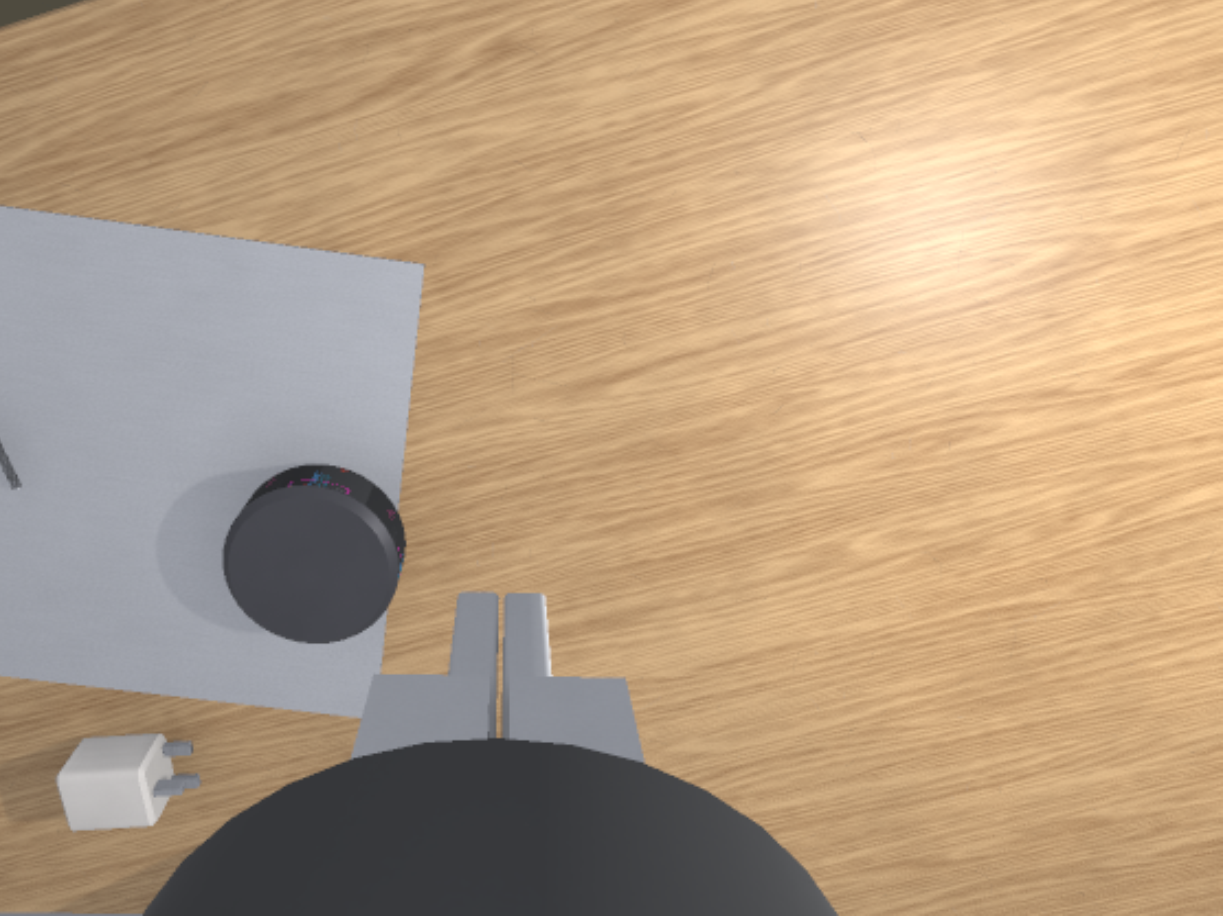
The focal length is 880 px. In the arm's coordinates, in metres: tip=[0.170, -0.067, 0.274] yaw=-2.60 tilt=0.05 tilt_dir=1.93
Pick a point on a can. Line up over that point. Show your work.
Can: at (315, 554)
Spot straight below the gripper: (512, 326)
Error right in the image ≈ -0.091 m
Error up in the image ≈ -0.105 m
Image right, in the arm's axes = (cos(yaw), sin(yaw)) = (cos(-2.60), sin(-2.60)) = (-0.857, -0.516)
Image up, in the arm's axes = (-sin(yaw), cos(yaw)) = (0.516, -0.857)
Move = error right × image right + error up × image up = -0.091 × (-0.857, -0.516) + (-0.105) × (0.516, -0.857) = (0.024, 0.137) m
New position = tip + move = (0.170, -0.067) + (0.024, 0.137) = (0.194, 0.070) m
Length of the move = √(0.024² + 0.137²) = 0.139 m
Already lined up (within 0.02 m)? 0.139 ≥ 0.02, so no
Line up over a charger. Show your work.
Charger: at (121, 780)
Spot straight below the gripper: (512, 326)
Error right in the image ≈ -0.199 m
Error up in the image ≈ -0.241 m
Image right, in the arm's axes = (cos(yaw), sin(yaw)) = (cos(-2.60), sin(-2.60)) = (-0.857, -0.516)
Image up, in the arm's axes = (-sin(yaw), cos(yaw)) = (0.516, -0.857)
Move = error right × image right + error up × image up = -0.199 × (-0.857, -0.516) + (-0.241) × (0.516, -0.857) = (0.046, 0.309) m
New position = tip + move = (0.170, -0.067) + (0.046, 0.309) = (0.216, 0.242) m
Length of the move = √(0.046² + 0.309²) = 0.312 m
Already lined up (within 0.02 m)? 0.312 ≥ 0.02, so no
